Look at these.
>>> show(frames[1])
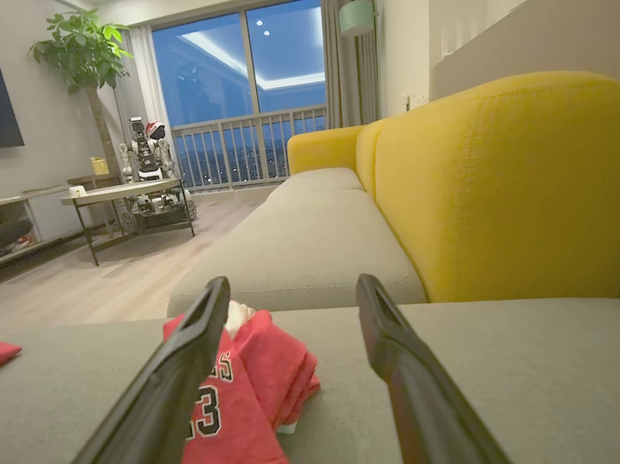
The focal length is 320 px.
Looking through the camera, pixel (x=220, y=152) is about 13 feet away.
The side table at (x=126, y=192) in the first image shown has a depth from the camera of 7 feet.
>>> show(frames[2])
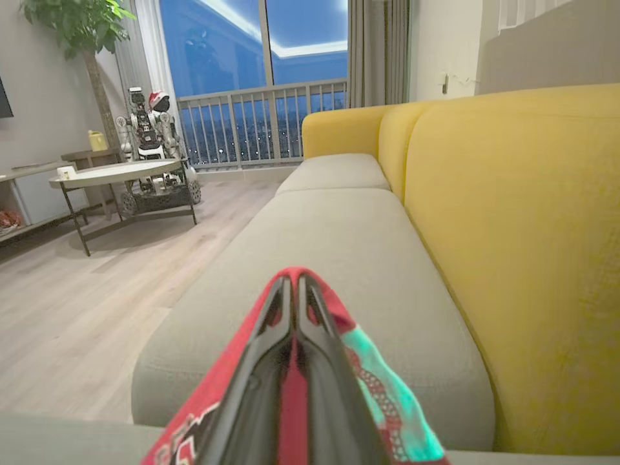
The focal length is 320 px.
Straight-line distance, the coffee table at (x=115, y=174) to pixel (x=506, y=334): 6 feet.
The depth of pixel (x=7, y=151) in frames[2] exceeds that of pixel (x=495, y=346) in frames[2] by 6 feet.
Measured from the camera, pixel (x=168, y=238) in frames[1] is 8 feet away.
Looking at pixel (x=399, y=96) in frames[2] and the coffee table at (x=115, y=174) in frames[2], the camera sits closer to the coffee table at (x=115, y=174) in frames[2].
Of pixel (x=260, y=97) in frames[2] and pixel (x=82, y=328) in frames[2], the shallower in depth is pixel (x=82, y=328) in frames[2].
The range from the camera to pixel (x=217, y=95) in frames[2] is 12 feet.
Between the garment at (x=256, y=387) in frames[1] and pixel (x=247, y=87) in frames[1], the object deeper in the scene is pixel (x=247, y=87) in frames[1].
